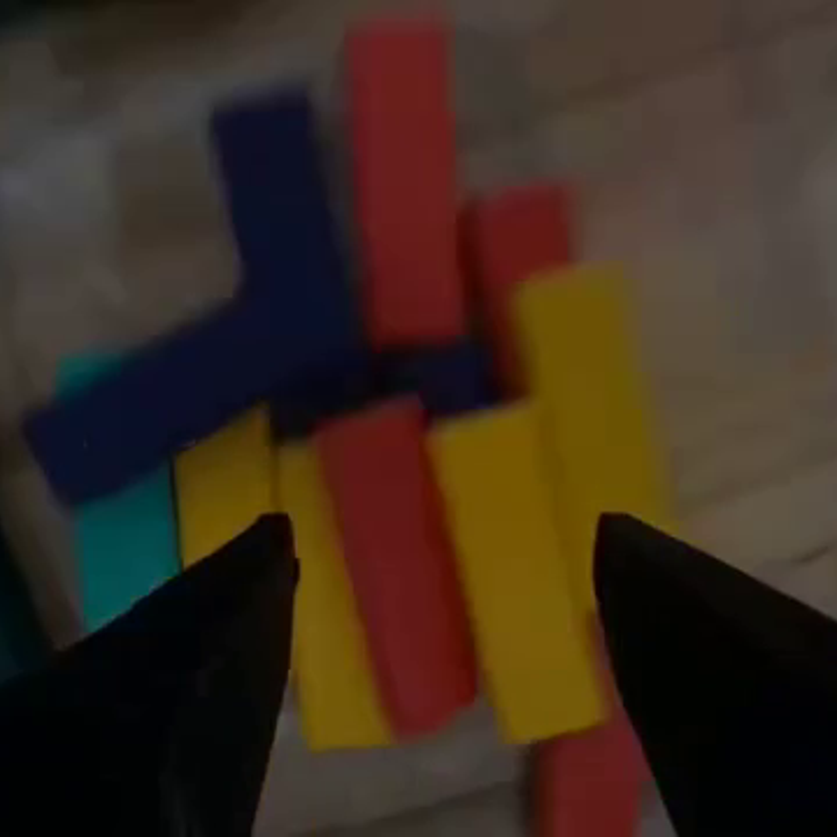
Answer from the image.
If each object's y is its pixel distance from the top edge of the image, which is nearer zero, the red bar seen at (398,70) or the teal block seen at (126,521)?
The red bar
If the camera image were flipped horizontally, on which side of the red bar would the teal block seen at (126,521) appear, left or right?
Right
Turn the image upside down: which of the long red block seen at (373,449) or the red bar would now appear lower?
The red bar
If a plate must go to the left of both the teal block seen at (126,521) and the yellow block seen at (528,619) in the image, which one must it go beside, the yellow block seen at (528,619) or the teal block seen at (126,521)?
The teal block
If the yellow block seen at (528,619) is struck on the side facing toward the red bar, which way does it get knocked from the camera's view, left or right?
Right
